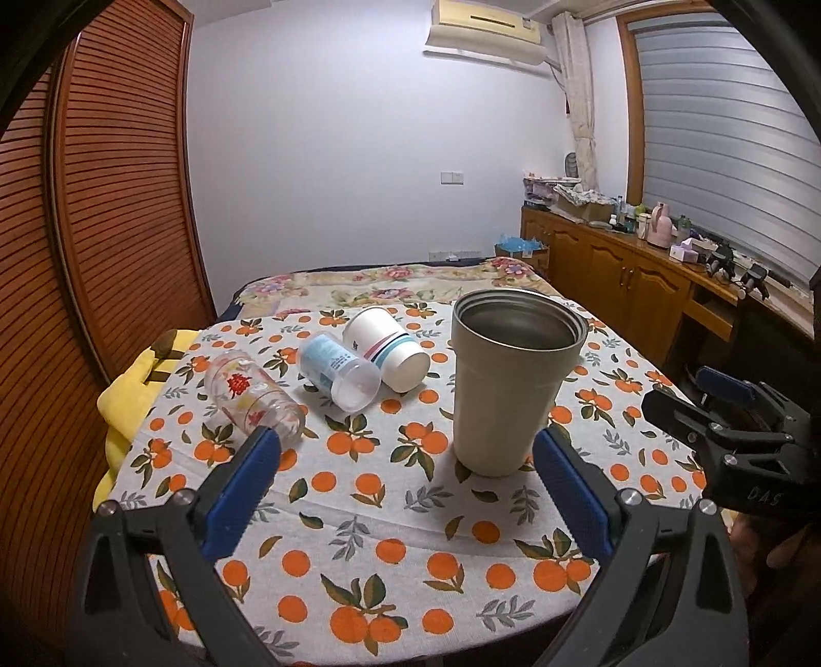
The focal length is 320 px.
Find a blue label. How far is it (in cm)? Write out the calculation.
Pixel: (325, 355)
Endpoints: (310, 380), (337, 342)
Size in the image = sqrt((337 - 310)^2 + (380 - 342)^2) = 47 px
Physical size ≈ 4.7 cm
Depth = focal length * physical size / size in the image = 320 * 4.7 / 47 = 32.0 cm
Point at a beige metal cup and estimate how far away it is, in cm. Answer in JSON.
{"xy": [511, 383], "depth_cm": 17.5}
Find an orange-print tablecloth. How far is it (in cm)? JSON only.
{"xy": [370, 513], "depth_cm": 20.9}
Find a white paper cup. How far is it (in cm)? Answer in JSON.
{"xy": [385, 347], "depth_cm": 31.9}
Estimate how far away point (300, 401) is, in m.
0.318
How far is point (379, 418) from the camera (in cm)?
30.0
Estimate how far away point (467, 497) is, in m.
0.222
